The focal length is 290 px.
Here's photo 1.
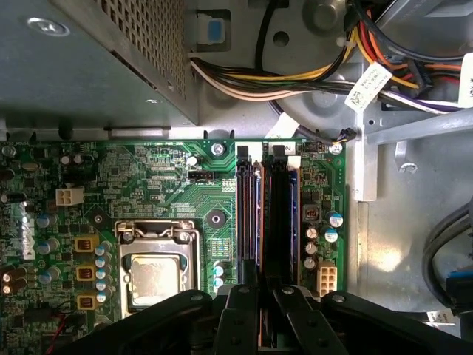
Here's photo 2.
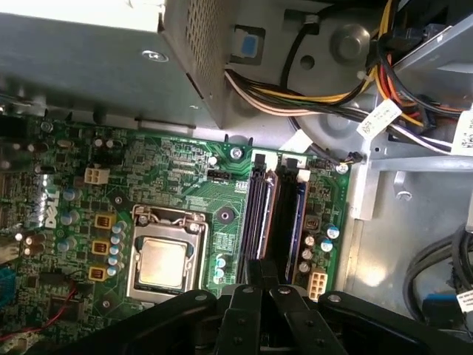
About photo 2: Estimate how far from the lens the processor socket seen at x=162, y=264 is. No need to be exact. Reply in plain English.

It's roughly 20 centimeters from the lens.

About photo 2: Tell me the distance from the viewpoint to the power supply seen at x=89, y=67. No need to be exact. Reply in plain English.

Estimated at 9 centimeters.

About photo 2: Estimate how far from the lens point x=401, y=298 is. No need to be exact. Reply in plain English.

The depth is 22 centimeters.

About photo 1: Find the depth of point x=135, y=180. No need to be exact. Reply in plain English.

I'd say 18 centimeters.

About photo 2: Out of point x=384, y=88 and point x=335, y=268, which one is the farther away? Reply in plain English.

Point x=335, y=268, I'd say.

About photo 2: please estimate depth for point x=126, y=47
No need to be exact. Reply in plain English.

Roughly 7 centimeters.

